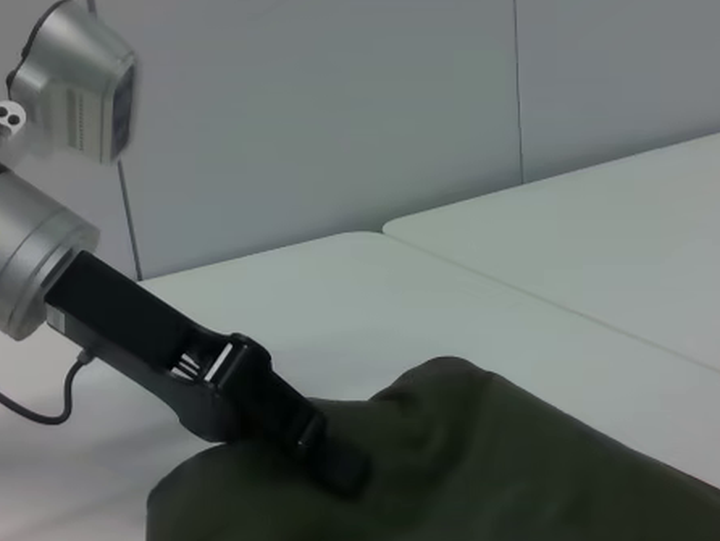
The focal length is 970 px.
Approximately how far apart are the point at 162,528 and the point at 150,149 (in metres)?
0.414

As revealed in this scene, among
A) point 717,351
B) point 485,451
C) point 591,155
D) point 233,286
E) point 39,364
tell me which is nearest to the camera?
point 485,451

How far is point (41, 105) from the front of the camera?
474 mm

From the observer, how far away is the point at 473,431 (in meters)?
0.491

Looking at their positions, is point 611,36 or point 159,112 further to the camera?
point 611,36

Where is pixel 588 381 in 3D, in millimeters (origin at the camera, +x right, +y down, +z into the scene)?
(127, 62, 546)

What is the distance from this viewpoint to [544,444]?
47.4cm

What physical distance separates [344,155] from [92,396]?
14.05 inches

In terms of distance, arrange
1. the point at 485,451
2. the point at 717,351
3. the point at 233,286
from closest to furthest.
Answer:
1. the point at 485,451
2. the point at 717,351
3. the point at 233,286

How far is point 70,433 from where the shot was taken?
55.3 centimetres

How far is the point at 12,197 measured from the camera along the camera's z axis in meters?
0.431

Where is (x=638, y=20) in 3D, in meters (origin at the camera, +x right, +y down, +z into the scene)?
(0.282, -0.254, 0.986)

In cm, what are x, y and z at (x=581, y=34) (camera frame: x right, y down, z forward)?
(21.8, -23.2, 95.8)

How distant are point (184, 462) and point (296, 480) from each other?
0.061 meters

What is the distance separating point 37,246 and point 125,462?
144 millimetres

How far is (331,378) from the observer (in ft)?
1.916

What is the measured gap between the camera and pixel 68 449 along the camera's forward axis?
0.534 meters

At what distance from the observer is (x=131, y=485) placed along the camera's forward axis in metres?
0.492

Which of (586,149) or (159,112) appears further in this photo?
(586,149)

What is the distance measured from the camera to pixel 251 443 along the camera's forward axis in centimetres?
47.4

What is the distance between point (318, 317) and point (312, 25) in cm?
27.6

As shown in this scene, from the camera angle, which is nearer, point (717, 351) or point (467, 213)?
point (717, 351)

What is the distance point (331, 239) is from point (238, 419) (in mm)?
411
